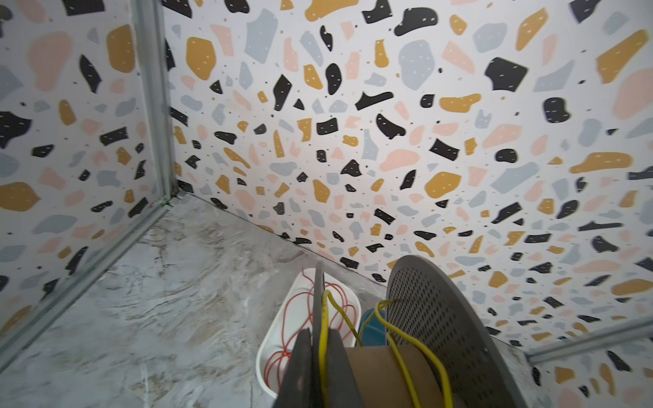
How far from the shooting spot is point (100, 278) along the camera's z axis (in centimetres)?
42.6

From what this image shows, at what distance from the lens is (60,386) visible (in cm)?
33.0

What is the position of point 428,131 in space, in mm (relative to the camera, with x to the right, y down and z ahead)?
(188, -137, 405)

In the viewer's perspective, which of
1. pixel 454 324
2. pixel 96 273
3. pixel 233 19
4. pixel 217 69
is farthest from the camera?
pixel 96 273

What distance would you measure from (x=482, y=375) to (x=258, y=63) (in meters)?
0.457

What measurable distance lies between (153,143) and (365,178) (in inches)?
18.37

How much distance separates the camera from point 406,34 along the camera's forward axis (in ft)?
1.077

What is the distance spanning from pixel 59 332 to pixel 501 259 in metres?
0.867

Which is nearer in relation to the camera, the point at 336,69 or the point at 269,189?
the point at 336,69

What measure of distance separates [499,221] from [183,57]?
0.684m

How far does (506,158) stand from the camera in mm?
407

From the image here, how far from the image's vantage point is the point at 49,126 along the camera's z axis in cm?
31.9

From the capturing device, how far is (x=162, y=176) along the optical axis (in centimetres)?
56.3

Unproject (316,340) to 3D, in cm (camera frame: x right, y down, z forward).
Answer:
(-0.2, 4.3, 8.3)

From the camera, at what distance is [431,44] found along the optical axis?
32.9 centimetres

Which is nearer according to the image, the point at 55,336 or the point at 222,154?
the point at 55,336

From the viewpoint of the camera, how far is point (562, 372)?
0.668m

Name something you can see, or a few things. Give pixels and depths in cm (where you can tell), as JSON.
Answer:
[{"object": "spool", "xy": [441, 318], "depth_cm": 11.5}, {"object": "thin yellow cable", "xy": [322, 346]}]
